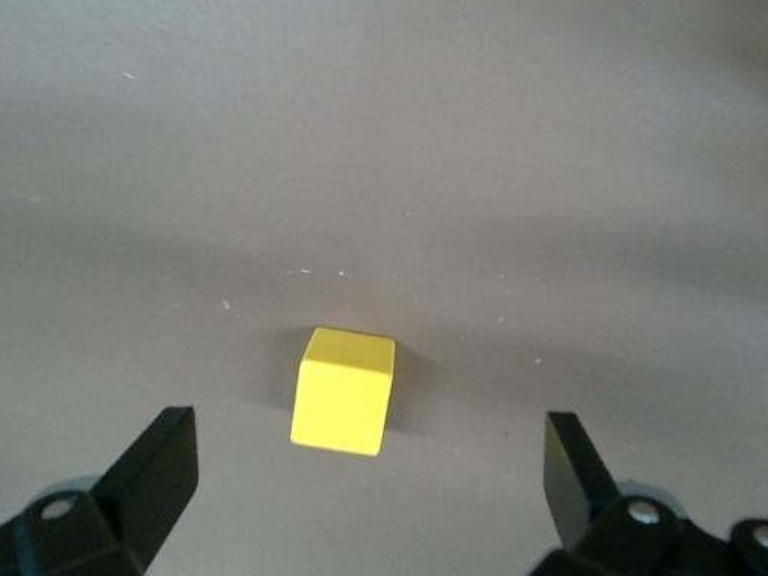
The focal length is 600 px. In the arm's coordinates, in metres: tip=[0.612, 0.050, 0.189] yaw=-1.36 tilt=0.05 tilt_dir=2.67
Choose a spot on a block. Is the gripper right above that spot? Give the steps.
Block: at (343, 389)
Going straight down, the gripper lands at: (405, 257)
Gap right in the image ≈ -0.032 m
Gap up in the image ≈ -0.061 m
Image right, in the arm's axes = (cos(yaw), sin(yaw)) = (cos(-1.36), sin(-1.36)) = (0.209, -0.978)
Image up, in the arm's axes = (-sin(yaw), cos(yaw)) = (0.978, 0.209)
Move = gap right * image right + gap up * image up = -0.032 * (0.209, -0.978) + (-0.061) * (0.978, 0.209) = (-0.066, 0.019) m
Goal = tip + move = (0.612, 0.050) + (-0.066, 0.019) = (0.546, 0.069) m
Length of the move = sqrt((-0.066)^2 + 0.019^2) = 0.069 m
Lined up (within 0.02 m)? 0.069 >= 0.02, so no
